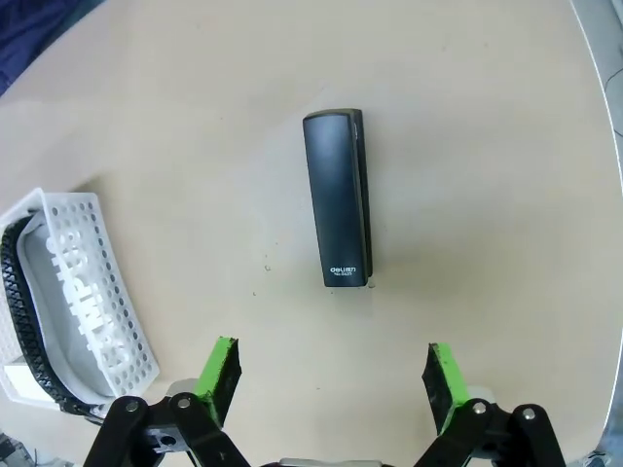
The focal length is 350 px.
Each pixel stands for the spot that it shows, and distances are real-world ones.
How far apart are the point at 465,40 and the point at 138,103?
0.891 ft

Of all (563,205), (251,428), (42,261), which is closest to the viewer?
(563,205)

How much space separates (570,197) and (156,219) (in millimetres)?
340

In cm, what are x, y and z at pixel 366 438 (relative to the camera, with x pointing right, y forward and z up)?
(5.2, 29.4, -18.6)

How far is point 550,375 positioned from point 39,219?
1.559 feet

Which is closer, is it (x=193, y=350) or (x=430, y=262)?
(x=430, y=262)

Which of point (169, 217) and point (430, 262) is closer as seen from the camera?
point (430, 262)

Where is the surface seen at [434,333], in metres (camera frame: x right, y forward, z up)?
(0.096, 0.258, -0.072)

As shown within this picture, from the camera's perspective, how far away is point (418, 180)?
0.237m

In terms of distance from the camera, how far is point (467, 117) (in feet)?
0.720

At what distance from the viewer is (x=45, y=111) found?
0.984ft

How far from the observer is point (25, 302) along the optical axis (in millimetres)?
234

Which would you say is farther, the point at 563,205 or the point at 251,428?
the point at 251,428

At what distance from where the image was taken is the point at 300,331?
282 millimetres

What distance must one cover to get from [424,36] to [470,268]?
0.562ft

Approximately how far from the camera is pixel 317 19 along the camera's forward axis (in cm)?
22.6

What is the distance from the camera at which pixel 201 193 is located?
0.275m

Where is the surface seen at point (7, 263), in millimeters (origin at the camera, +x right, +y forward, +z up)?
(-265, 225, -20)

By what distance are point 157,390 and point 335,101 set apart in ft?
1.112

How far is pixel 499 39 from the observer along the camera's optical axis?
0.200m

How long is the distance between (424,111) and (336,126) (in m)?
0.081

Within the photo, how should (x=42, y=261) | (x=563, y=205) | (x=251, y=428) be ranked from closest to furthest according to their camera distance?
(x=563, y=205), (x=42, y=261), (x=251, y=428)

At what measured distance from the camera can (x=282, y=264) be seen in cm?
27.2
